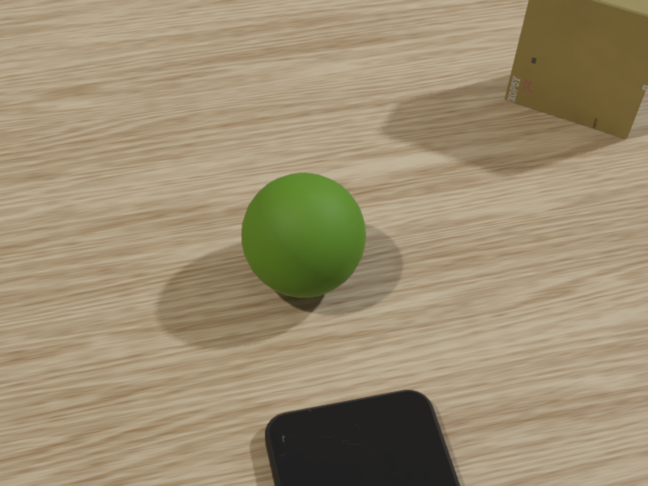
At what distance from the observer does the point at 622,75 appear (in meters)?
0.506

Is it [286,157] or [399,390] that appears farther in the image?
[286,157]

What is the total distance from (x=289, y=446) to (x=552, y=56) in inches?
9.95

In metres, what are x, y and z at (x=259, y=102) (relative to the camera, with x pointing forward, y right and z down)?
(0.542, -0.036, -0.078)

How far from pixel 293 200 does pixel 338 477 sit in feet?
0.386

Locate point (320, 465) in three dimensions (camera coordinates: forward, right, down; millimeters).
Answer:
(397, -1, 90)

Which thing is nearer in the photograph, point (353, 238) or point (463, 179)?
point (353, 238)

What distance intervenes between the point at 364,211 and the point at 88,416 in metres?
0.170

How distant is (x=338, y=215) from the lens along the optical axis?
424 millimetres

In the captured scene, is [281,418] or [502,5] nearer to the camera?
[281,418]

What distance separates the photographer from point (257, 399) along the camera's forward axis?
42.4 cm

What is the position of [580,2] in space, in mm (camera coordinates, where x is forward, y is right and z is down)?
(485, 127, -119)

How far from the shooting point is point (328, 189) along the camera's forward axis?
429 mm

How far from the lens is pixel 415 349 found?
44.4 centimetres

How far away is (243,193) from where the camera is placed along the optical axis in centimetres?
49.9

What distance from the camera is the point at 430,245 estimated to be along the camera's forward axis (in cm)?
48.2

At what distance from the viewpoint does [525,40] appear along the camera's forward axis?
1.692 feet

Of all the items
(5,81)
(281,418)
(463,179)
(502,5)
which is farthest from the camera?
(502,5)

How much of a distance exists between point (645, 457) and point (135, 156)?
0.943 ft

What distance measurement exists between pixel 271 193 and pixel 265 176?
79 millimetres

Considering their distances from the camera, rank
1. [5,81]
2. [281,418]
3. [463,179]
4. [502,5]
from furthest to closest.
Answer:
1. [502,5]
2. [5,81]
3. [463,179]
4. [281,418]

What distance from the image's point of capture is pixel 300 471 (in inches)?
15.56

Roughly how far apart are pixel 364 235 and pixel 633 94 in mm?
176
